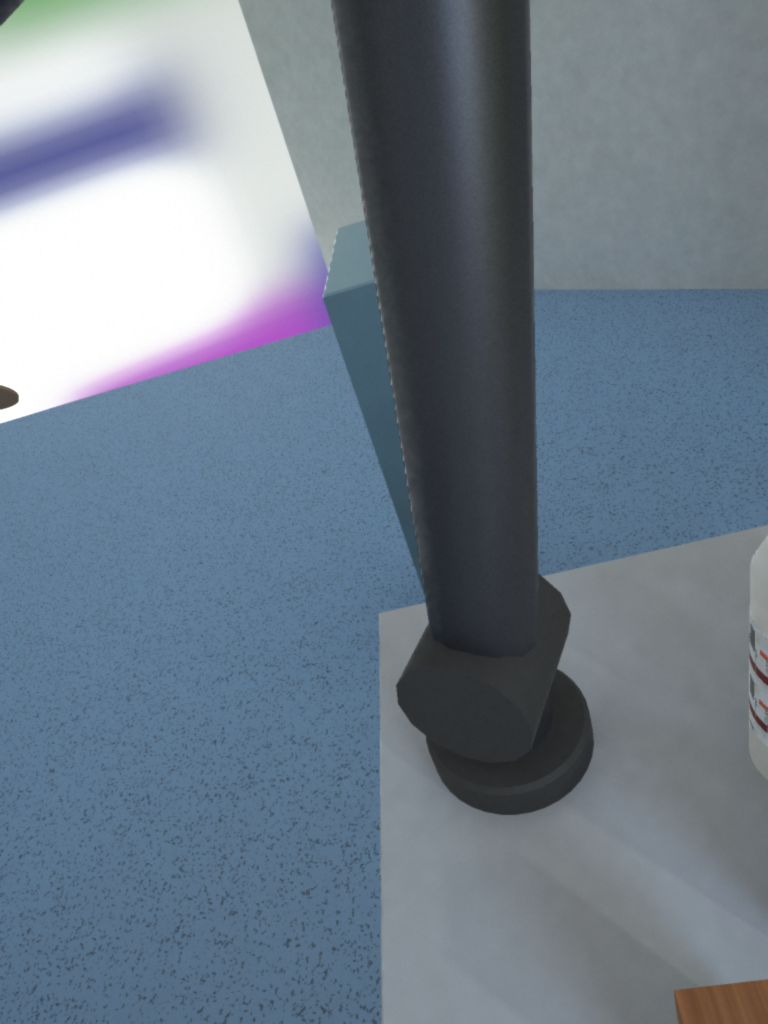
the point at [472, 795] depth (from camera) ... 54 cm
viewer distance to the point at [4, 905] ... 169 cm
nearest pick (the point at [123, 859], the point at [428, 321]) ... The point at [428, 321]
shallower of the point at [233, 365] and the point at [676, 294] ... The point at [676, 294]
